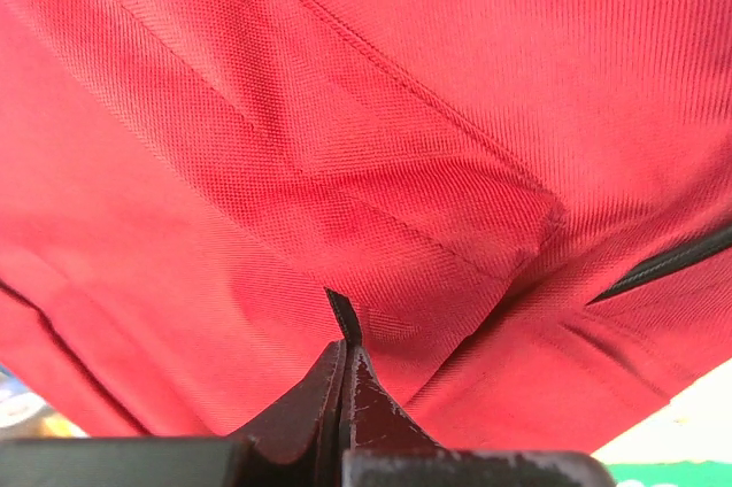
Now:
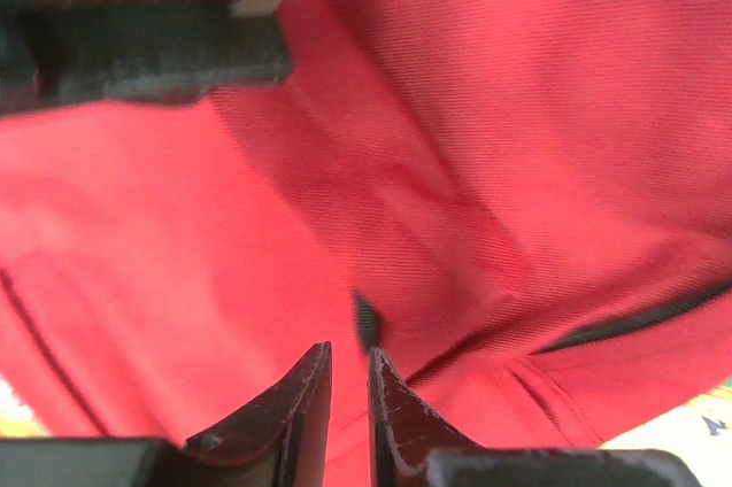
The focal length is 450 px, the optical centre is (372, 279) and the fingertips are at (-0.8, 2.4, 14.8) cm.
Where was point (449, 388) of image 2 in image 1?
[499, 357]
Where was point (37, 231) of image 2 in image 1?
[61, 271]
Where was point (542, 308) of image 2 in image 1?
[590, 249]
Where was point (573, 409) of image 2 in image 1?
[650, 350]
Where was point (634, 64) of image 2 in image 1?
out of view
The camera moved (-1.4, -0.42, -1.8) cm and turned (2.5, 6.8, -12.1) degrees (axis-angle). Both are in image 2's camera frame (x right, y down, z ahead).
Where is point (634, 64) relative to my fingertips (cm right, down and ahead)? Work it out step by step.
In image 1: out of view, so can't triangulate
Depth by eye ≈ 13.2 cm
Right of the camera = (x − centre x) × depth ÷ focal length = (634 − 372) × 13.2 ÷ 450 = 7.7 cm
Down from the camera = (y − centre y) × depth ÷ focal length = (64 − 279) × 13.2 ÷ 450 = -6.3 cm
Offset = (right, down, depth) − fingertips = (7.7, -6.3, 13.2) − (-0.8, 2.4, 14.8) = (8.5, -8.7, -1.6) cm
Between the fingers? no
